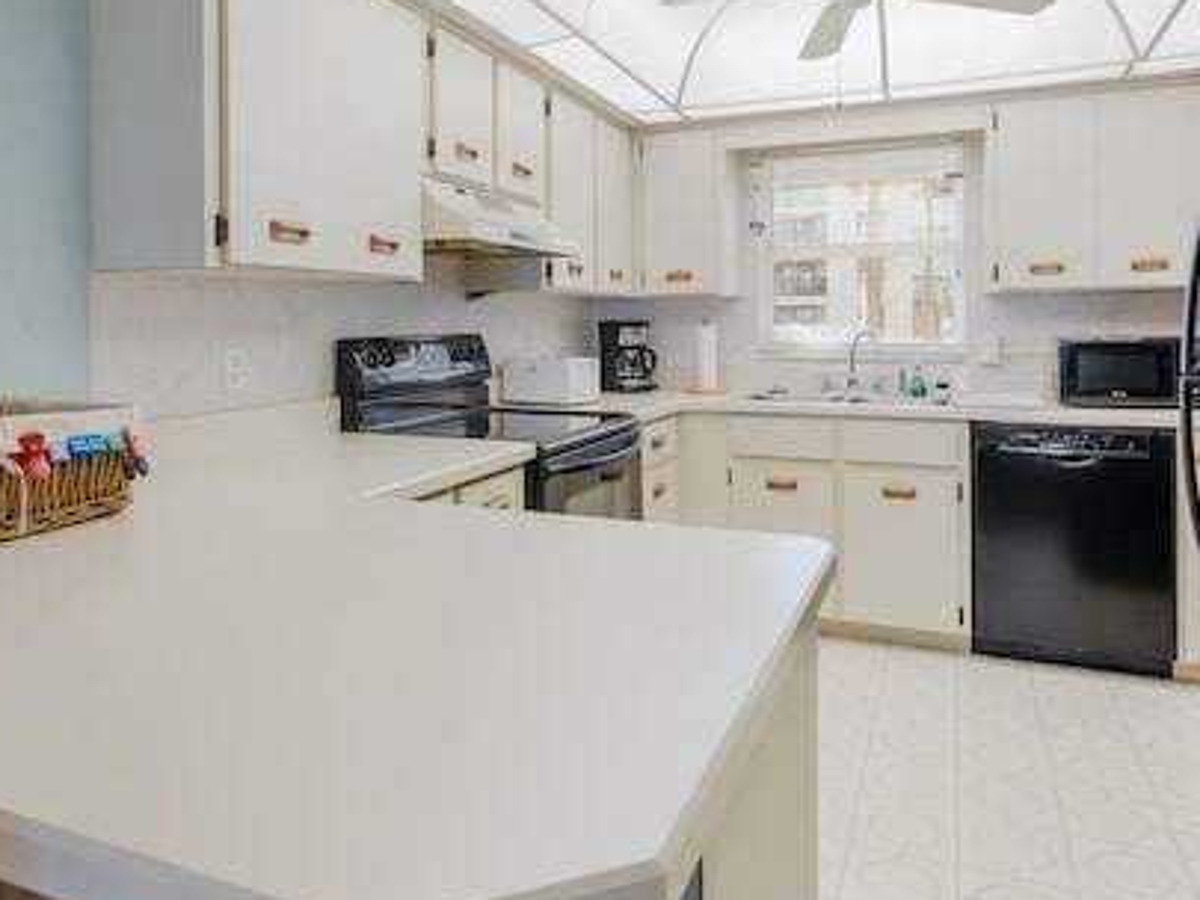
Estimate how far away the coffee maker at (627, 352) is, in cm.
431.2
